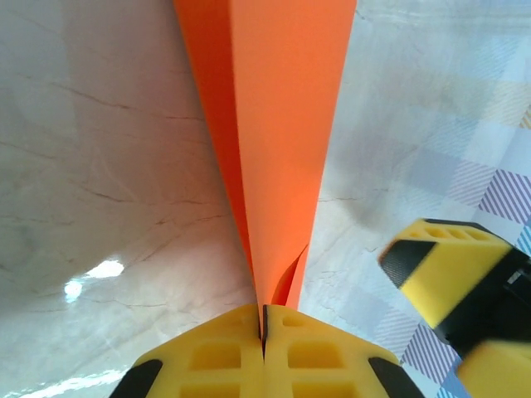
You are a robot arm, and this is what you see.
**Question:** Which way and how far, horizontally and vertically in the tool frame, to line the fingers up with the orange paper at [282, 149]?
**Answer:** 0.8 cm to the right; 3.5 cm up

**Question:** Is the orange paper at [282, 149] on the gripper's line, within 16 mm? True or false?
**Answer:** false

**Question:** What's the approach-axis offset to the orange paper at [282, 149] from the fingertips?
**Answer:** about 5.3 cm

